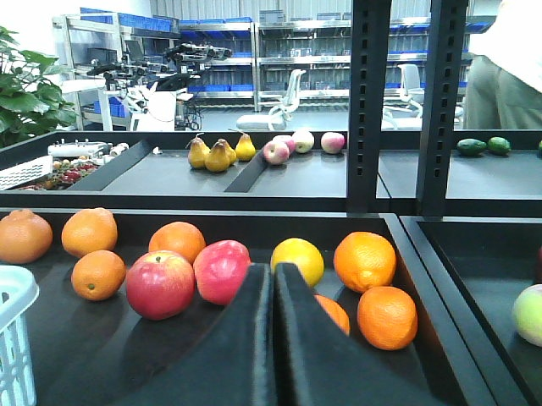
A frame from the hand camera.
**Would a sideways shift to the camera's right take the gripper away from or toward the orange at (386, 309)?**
toward

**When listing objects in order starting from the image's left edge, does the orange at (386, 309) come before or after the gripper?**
after

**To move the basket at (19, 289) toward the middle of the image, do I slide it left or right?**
right

